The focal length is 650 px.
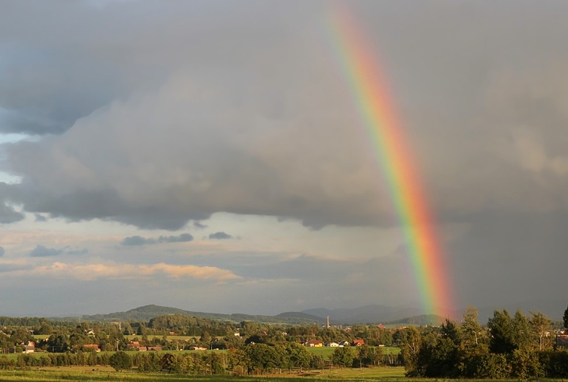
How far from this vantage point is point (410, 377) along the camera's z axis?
2205 inches

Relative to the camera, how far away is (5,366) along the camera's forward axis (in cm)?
7275

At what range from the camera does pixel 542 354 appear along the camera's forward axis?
49.7 m

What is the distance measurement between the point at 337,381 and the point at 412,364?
91.9 ft

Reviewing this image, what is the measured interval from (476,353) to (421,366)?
398 inches

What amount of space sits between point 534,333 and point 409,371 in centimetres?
1507

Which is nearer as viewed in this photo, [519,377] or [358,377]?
[519,377]

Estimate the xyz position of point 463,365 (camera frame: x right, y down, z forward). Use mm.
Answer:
(14075, 13706, 51872)

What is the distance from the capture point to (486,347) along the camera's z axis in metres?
53.2

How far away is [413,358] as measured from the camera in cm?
6750

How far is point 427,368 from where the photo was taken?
59014 millimetres

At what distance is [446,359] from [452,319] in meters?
10.9

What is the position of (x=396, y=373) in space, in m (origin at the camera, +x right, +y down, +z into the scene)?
(12.61, 20.48, 74.02)

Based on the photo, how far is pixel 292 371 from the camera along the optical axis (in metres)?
78.5

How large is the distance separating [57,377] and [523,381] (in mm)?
27320

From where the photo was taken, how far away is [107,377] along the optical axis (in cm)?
4008

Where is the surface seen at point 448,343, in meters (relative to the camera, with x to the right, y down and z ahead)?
(14.44, 13.48, 58.19)

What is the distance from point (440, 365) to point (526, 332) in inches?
417

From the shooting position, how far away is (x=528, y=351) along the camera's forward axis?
48.8m
